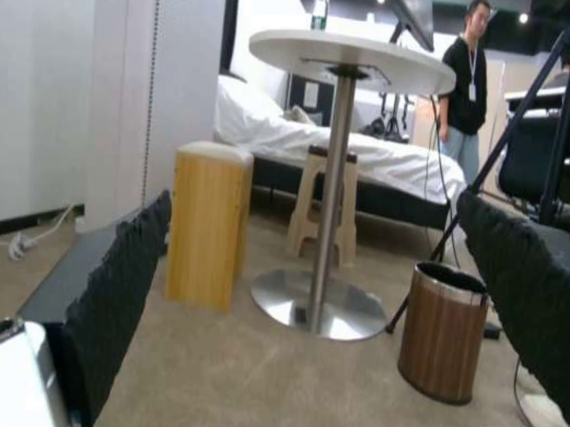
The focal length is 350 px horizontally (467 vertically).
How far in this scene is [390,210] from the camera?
2314mm

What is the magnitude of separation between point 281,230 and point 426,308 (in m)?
1.430

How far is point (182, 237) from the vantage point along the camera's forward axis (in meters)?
1.210

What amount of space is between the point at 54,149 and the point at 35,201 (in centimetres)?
19.7

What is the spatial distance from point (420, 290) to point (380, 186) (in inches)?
53.05

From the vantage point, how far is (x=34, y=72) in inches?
58.70

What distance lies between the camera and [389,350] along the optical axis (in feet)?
3.950

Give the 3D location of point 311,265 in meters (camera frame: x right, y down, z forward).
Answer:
(0.142, 0.201, 1.834)

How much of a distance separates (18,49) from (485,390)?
6.414ft

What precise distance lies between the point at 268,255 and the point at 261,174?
2.486ft

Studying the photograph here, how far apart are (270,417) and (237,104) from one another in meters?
1.931

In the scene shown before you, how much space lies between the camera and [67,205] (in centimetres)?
176.2

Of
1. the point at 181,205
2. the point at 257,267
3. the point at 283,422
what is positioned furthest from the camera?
the point at 257,267

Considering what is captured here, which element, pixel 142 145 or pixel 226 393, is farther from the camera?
pixel 142 145

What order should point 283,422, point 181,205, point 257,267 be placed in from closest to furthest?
point 283,422
point 181,205
point 257,267

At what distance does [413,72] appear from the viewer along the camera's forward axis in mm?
1137

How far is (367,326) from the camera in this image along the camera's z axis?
129.9cm

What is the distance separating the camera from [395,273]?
197.4cm

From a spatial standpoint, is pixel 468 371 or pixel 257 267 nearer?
pixel 468 371

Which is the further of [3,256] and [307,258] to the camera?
[307,258]

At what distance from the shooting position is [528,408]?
3.235ft

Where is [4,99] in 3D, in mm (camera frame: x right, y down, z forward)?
(-1107, -340, 1393)

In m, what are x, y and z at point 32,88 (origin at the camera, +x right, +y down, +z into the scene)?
(-1.069, -0.397, 1.491)
